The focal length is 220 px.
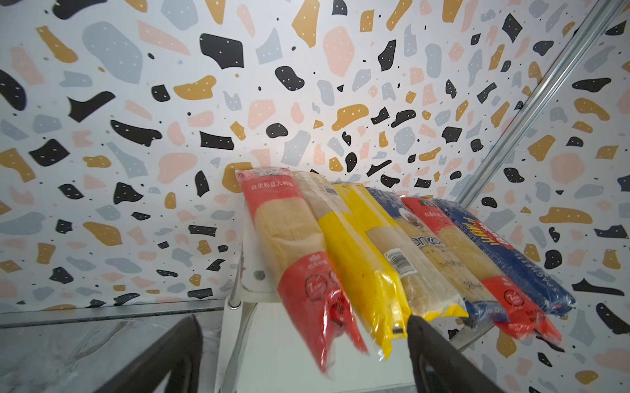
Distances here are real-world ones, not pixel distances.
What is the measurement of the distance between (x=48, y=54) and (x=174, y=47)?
0.14 metres

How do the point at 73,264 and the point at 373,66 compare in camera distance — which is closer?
the point at 373,66

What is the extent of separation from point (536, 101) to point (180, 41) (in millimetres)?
727

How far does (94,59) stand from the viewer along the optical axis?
27.5cm

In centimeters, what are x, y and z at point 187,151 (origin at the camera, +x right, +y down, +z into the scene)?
(-20.5, -8.8, 36.6)

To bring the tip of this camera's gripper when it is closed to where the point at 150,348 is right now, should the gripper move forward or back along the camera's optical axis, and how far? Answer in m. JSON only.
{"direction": "back", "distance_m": 0.021}

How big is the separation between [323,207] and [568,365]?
0.62 metres

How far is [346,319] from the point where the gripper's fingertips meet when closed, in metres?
0.10

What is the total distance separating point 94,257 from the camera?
16.47 inches

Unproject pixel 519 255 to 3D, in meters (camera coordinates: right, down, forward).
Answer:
(0.353, 0.075, 0.372)

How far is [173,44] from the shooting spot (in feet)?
0.95

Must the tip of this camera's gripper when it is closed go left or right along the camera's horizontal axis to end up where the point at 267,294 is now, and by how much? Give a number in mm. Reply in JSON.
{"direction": "left", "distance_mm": 42}

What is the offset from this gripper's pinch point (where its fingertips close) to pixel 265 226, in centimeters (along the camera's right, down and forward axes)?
(-5.0, -3.1, 15.5)

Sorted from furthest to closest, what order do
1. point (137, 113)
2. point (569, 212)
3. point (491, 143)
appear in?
point (491, 143) > point (569, 212) > point (137, 113)

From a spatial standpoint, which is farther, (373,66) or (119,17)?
(373,66)

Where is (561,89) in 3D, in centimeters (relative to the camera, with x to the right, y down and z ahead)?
(55.4, -24.6, 48.8)

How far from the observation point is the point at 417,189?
58.8cm

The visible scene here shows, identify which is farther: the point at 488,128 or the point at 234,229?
the point at 488,128

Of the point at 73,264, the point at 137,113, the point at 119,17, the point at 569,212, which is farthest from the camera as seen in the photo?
the point at 569,212

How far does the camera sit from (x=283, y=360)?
17.37 inches

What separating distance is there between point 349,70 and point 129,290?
61.8cm

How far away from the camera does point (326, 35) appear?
33.8cm

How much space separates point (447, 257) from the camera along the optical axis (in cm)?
31.7

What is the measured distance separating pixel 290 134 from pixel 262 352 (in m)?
0.40

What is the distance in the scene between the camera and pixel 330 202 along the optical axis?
318mm

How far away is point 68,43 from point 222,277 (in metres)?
0.46

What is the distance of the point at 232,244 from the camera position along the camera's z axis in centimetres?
50.5
